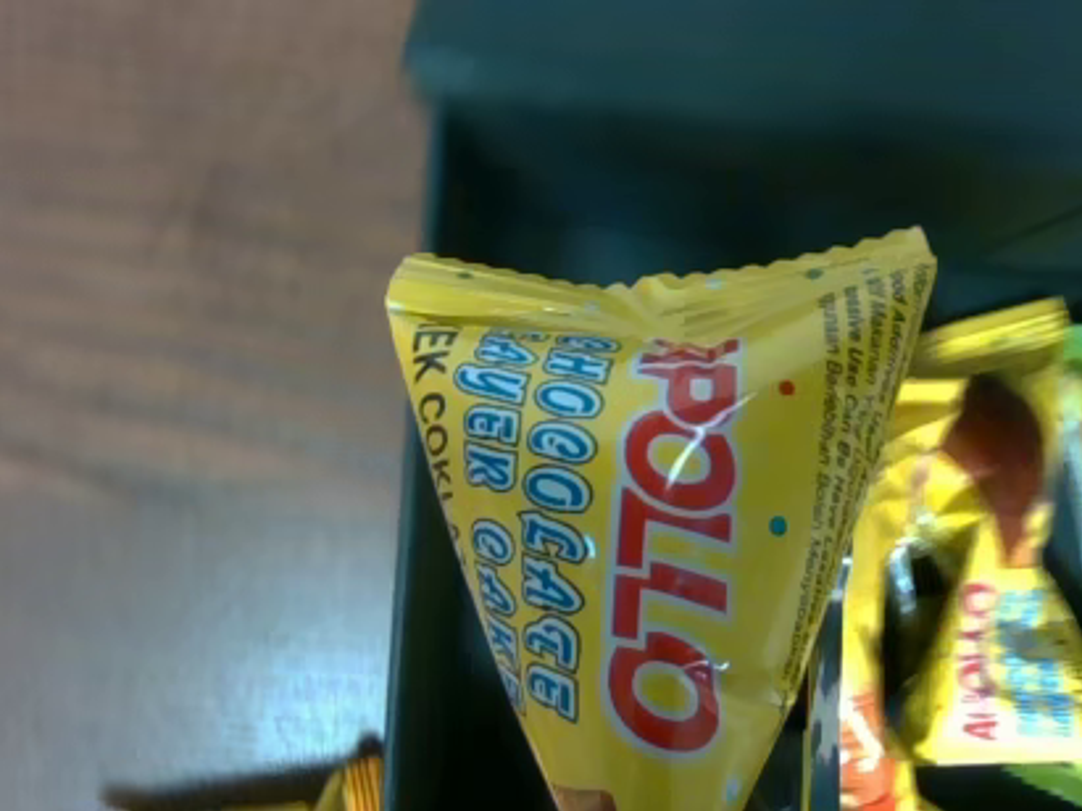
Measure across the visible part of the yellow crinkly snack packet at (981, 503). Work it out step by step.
Physical span: about 10.3 cm
Opposite edges: (956, 323), (1017, 759)
Span in the image = sqrt((1017 - 956)^2 + (759 - 323)^2) = 440 px
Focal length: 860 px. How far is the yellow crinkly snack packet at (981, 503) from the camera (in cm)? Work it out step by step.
Depth = focal length * physical span / span in the image = 860 * 10.3 / 440 = 20.1 cm
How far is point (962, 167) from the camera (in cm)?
14.4
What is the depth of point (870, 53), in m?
0.14
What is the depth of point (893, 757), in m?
0.18
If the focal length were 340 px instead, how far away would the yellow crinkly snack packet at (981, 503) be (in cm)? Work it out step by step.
Depth = focal length * physical span / span in the image = 340 * 10.3 / 440 = 8.0 cm
